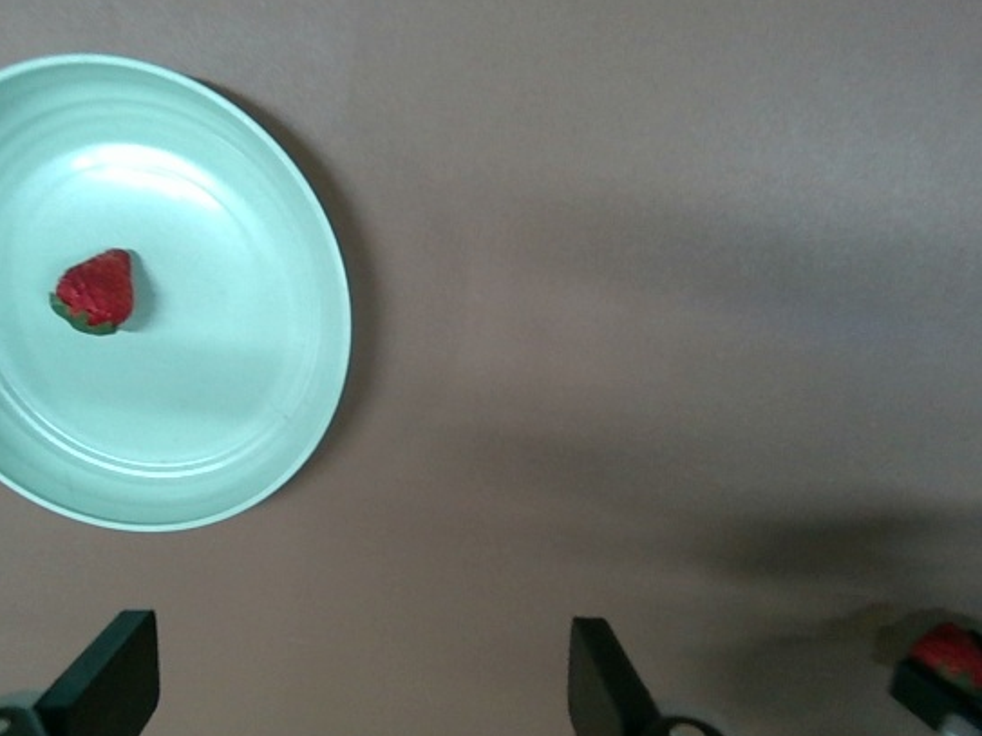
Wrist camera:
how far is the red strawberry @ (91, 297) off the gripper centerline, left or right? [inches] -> 4.6 inches to the left.
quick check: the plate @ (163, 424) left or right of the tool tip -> Left.
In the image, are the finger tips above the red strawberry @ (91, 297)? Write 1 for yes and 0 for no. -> 0.
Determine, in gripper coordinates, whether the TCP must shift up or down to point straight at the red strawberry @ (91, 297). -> Up.
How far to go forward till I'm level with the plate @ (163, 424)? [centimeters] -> Around 16.2 centimeters.
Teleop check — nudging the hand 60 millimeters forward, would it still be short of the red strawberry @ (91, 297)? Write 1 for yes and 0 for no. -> 1
